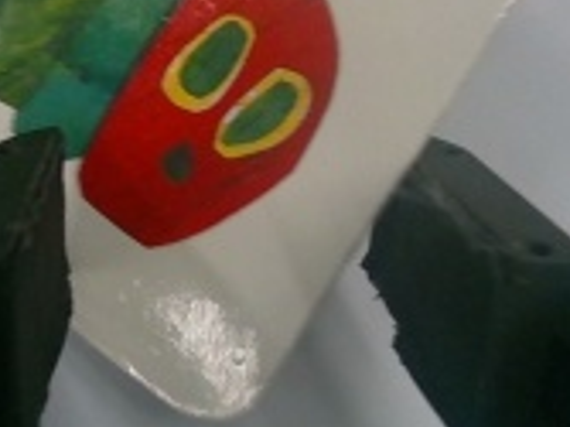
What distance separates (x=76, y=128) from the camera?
0.09 metres

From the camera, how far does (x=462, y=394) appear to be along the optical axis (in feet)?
0.26

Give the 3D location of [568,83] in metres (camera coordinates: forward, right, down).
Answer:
(0.147, 0.052, -0.025)

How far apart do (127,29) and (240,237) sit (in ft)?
0.10

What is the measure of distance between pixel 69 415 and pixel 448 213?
0.07 meters

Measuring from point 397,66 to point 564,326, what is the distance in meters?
0.03

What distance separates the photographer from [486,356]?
0.07 meters

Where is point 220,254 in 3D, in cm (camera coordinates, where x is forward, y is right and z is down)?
(9.4, -0.8, 0.5)

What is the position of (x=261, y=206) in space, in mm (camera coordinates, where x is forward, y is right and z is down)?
(92, -3, -1)

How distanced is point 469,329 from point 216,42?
0.04m

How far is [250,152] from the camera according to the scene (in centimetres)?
9.0

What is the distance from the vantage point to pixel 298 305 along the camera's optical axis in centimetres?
9.4

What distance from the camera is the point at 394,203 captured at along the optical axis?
0.09 m

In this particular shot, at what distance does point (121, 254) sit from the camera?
0.10 m

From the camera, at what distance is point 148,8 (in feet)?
0.28

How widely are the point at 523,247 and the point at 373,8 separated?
3.0 centimetres

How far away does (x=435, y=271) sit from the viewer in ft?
0.27

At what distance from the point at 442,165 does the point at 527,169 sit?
0.194 ft
